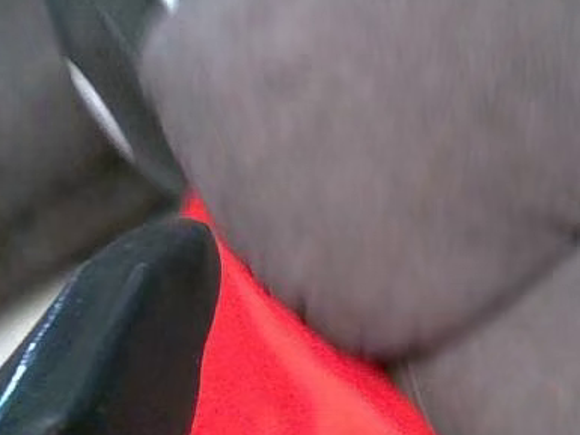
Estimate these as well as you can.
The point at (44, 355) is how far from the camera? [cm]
6.3
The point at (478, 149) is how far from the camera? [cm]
32.9
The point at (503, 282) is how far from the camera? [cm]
34.9
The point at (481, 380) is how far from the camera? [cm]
33.8
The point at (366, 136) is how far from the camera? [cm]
33.1
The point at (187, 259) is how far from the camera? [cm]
8.8
